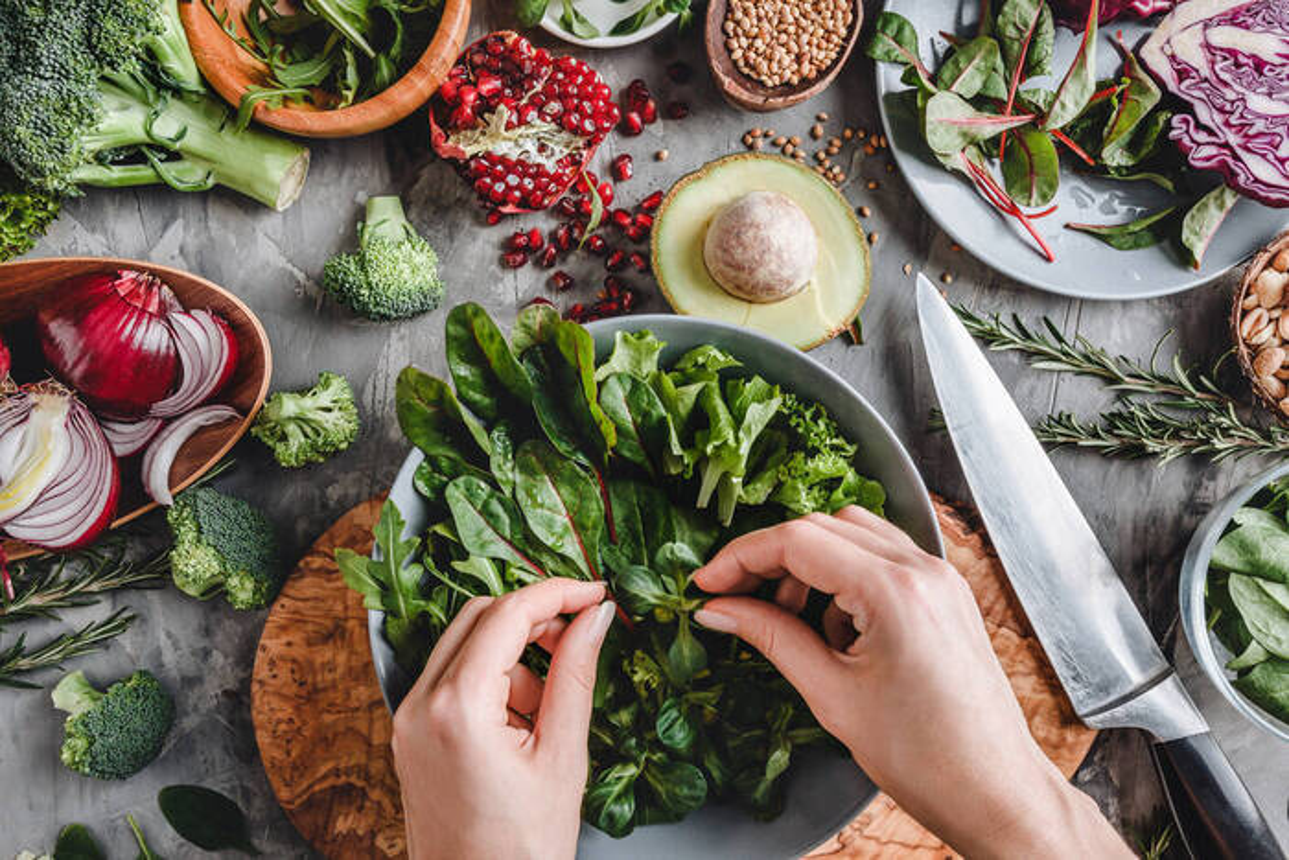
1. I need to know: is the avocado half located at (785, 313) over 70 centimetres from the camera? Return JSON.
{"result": false}
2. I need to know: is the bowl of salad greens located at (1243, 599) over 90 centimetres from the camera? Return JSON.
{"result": false}
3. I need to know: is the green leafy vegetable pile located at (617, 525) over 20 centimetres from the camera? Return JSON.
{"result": true}
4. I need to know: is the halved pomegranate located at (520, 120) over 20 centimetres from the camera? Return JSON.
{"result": true}
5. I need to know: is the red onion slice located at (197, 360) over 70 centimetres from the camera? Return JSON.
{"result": false}
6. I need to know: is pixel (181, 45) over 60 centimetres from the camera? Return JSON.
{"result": false}
